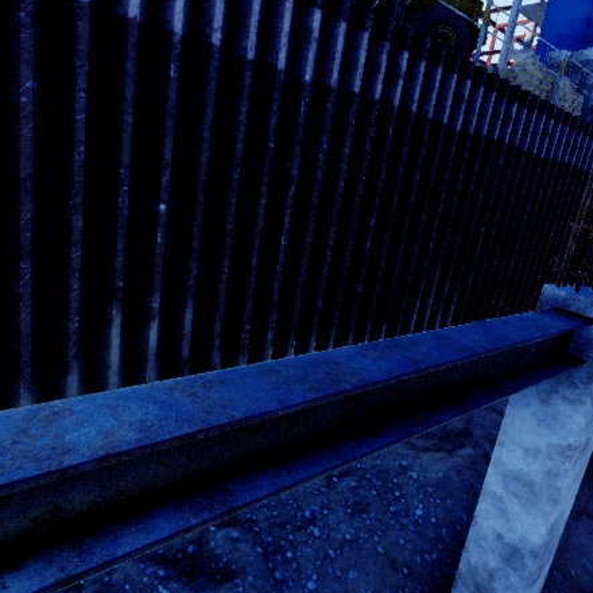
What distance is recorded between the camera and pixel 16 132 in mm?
4249

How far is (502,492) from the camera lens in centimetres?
428

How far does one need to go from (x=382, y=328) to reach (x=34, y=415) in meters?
8.29

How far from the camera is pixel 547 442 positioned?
392cm

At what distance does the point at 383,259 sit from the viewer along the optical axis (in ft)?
27.7

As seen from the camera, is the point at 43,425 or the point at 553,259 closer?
the point at 43,425

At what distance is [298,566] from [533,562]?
2.38 meters

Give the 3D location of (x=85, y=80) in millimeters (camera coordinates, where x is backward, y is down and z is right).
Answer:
(-4435, -2302, -2241)

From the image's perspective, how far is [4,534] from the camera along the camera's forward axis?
3.93ft

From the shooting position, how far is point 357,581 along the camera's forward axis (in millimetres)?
5070

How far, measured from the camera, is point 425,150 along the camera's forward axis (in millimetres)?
8403

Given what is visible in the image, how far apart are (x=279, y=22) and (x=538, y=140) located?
8126 millimetres

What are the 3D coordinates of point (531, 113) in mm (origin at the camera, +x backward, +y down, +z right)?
(-10226, -4395, 5631)

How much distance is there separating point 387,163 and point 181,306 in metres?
4.57

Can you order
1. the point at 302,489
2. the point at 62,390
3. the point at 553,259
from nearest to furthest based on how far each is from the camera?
the point at 62,390
the point at 302,489
the point at 553,259

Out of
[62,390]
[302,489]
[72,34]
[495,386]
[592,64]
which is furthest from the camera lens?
[592,64]

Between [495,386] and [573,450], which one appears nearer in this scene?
[495,386]

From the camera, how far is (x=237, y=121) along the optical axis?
5.66 metres

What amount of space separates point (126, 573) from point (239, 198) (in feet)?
14.9

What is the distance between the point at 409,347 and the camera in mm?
2273

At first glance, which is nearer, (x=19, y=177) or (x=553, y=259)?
(x=19, y=177)

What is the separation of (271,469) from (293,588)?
153 inches

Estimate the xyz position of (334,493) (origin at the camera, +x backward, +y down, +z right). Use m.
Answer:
(-5.93, 2.63, 0.51)
